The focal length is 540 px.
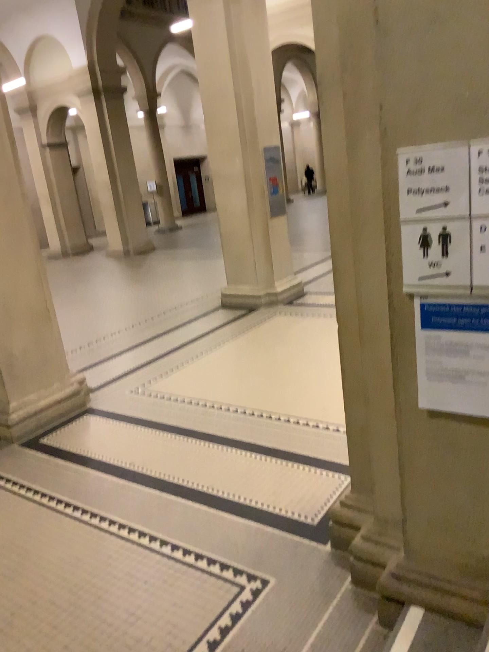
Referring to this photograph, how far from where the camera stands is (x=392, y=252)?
5.99 ft

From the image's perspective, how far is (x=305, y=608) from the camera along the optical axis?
227 cm

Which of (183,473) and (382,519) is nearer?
(382,519)

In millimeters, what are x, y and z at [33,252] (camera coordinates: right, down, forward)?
(-1700, -539, 4363)

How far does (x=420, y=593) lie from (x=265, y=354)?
2994 mm

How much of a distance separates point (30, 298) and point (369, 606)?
3.37 metres

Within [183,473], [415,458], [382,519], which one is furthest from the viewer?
[183,473]

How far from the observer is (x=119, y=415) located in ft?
13.9

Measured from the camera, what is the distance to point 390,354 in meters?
1.98

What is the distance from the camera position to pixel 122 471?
11.1 ft

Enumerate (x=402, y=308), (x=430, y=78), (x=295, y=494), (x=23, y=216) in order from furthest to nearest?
(x=23, y=216) → (x=295, y=494) → (x=402, y=308) → (x=430, y=78)

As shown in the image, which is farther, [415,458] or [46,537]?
[46,537]

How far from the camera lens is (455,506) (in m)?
1.94

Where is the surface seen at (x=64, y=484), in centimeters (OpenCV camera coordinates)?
(-115, 106, 346)

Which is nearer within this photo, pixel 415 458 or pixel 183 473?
pixel 415 458

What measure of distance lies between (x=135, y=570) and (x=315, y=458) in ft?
4.08

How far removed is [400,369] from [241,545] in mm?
1322

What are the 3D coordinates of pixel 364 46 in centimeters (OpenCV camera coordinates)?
(38, -87, 172)

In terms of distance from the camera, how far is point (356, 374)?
7.22ft

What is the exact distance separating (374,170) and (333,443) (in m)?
2.17

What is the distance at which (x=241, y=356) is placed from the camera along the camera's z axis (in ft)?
16.1

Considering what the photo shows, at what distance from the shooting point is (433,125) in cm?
162

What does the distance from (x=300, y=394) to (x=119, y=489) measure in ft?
5.13
